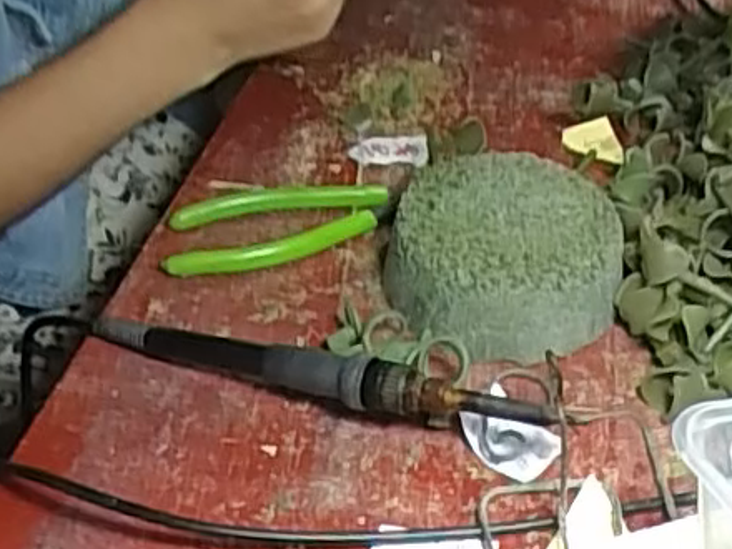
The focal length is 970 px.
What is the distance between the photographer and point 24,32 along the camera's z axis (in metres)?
0.535

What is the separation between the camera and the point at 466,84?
0.612 m

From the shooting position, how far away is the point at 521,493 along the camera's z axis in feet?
1.215

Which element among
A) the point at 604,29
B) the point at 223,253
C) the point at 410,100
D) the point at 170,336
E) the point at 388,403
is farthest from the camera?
the point at 604,29

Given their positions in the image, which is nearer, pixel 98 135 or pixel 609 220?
pixel 609 220

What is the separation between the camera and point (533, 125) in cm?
58.6

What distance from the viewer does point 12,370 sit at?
26.53 inches

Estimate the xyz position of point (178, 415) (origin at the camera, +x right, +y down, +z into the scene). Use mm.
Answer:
(-75, 58, 407)

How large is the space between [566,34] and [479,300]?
338 millimetres

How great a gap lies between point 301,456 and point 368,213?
0.502 feet

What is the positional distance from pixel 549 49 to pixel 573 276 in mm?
300

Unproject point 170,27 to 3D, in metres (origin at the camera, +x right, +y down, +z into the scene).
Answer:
(-0.091, -0.117, 0.505)

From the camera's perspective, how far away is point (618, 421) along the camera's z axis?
1.319ft

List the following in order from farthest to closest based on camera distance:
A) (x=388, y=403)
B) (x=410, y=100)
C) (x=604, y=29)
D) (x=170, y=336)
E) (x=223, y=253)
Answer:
(x=604, y=29)
(x=410, y=100)
(x=223, y=253)
(x=170, y=336)
(x=388, y=403)

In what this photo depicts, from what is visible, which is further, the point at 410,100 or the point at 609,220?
the point at 410,100

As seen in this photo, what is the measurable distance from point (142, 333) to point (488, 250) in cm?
15.2

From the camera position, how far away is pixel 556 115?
609 millimetres

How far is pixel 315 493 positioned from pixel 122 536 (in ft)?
0.233

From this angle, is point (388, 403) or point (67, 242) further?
point (67, 242)

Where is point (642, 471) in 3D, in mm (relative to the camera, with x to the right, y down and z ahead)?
(112, 80, 379)

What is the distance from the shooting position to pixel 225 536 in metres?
0.357

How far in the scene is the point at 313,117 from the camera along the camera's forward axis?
573mm

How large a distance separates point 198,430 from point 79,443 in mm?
45
